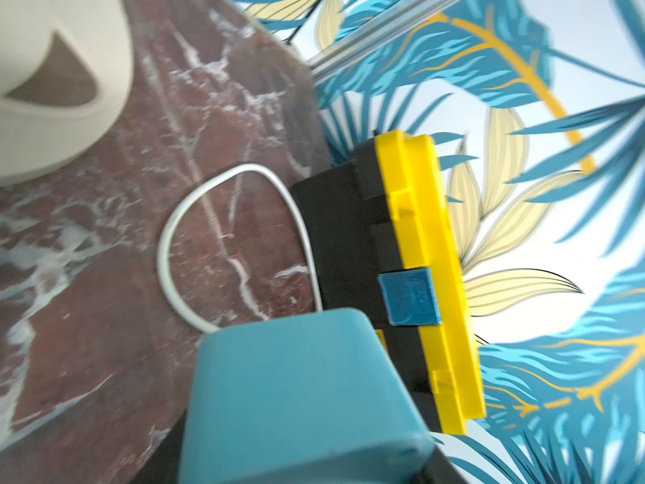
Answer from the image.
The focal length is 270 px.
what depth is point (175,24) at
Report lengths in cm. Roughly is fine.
Point (175,24) is at a depth of 25 centimeters.

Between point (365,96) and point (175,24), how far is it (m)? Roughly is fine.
Point (175,24) and point (365,96) are 0.40 meters apart.

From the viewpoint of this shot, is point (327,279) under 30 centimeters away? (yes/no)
no

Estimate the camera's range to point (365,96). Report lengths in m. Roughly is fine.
Along the camera's viewing axis, point (365,96) is 0.56 meters out.

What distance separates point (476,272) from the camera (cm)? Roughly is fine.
The distance between the lens and point (476,272) is 52 centimeters.

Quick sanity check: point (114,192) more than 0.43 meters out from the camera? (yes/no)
no

